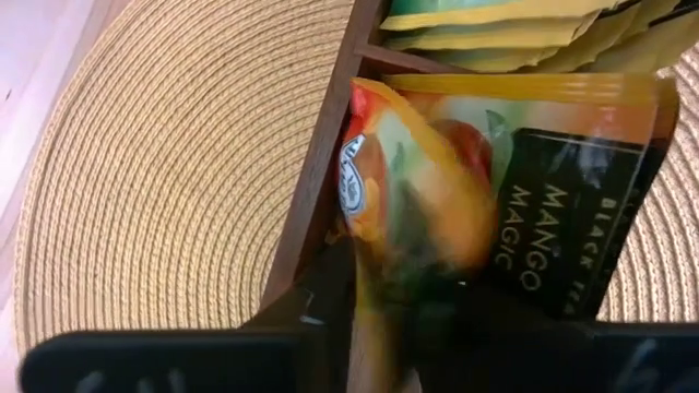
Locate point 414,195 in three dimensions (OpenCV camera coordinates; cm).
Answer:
(1.5, 0.0, 8.2)

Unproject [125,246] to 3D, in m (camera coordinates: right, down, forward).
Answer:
(-0.109, 0.024, 0.173)

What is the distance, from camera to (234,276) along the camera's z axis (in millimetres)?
162

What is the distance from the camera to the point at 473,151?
8.0 cm

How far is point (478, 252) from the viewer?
0.257 feet

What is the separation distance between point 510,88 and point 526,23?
16mm

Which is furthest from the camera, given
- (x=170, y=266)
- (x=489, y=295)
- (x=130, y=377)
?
(x=170, y=266)

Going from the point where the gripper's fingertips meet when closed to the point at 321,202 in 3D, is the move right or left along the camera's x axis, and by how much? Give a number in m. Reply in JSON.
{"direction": "left", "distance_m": 0.019}

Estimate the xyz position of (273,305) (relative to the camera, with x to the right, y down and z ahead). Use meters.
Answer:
(-0.014, 0.020, 0.065)

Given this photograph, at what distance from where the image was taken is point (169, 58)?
0.552ft

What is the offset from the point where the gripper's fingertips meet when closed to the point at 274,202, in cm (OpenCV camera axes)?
(-4.3, -1.6, 5.1)

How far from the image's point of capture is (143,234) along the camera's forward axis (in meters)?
0.17

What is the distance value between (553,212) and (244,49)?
0.14m

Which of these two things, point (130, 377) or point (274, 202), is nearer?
point (130, 377)

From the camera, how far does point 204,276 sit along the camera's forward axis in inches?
6.51

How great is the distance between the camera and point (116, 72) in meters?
0.17

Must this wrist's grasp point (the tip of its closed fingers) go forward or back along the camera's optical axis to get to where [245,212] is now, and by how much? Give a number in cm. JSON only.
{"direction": "forward", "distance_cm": 5.4}

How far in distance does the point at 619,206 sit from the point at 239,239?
14.1cm

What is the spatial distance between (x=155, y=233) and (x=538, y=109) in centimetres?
16.7

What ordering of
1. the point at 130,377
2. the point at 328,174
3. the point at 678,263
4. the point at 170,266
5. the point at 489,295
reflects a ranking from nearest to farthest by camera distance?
the point at 130,377 → the point at 489,295 → the point at 328,174 → the point at 678,263 → the point at 170,266

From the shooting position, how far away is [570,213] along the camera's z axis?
70mm

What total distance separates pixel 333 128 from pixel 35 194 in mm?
174

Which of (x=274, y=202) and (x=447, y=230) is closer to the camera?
(x=447, y=230)

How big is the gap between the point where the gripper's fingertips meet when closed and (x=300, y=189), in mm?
33

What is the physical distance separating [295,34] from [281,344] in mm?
153

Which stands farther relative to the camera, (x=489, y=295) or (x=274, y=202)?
(x=274, y=202)

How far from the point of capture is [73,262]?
17.9 cm
